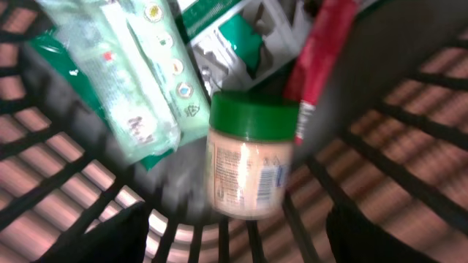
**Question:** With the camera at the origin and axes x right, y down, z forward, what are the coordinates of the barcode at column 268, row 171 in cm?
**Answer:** (2.2, 2.7, 16.2)

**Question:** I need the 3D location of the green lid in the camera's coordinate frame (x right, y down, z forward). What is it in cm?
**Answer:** (1.3, -0.9, 15.1)

